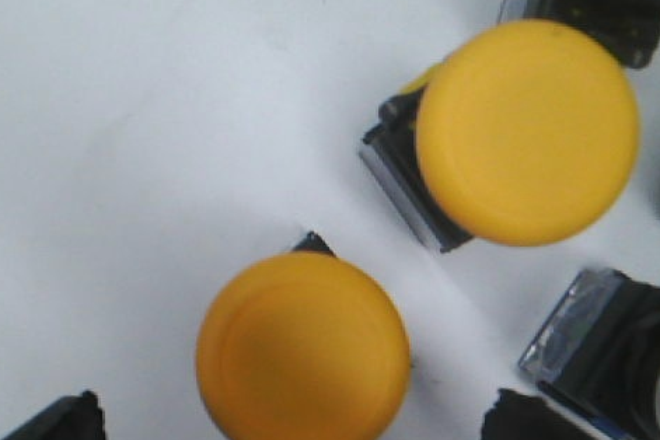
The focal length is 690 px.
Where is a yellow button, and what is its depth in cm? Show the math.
Pixel: (527, 117)
Edge pixels: (527, 20), (527, 244)
Size in pixels = 244 - 20 = 224 px
True size ~ 3.9 cm
Distance = focal length * true size / size in pixels = 690 * 3.9 / 224 = 12.0 cm
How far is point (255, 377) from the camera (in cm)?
12.0
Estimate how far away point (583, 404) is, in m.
0.167
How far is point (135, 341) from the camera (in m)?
0.194
